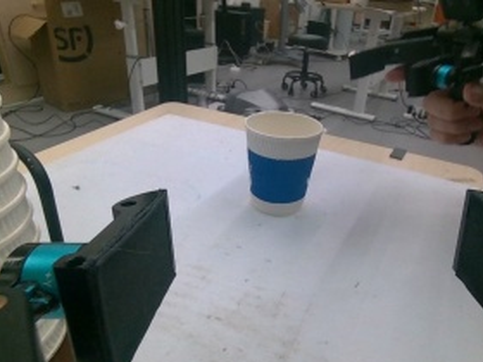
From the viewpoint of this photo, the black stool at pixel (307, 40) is two hundred ninety-six centimetres away.
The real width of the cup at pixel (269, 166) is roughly seven centimetres.
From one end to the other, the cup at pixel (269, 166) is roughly eleven centimetres.
